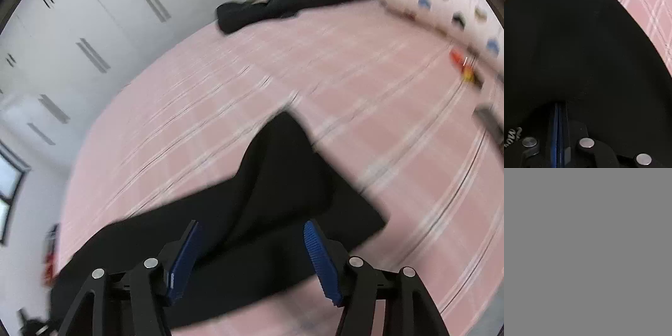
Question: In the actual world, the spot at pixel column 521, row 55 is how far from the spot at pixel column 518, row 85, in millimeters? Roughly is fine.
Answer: 22

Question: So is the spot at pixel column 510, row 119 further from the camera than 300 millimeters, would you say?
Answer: no

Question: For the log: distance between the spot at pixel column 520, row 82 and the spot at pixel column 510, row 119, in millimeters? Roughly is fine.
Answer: 29

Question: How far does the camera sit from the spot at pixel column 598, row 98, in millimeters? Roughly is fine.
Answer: 186

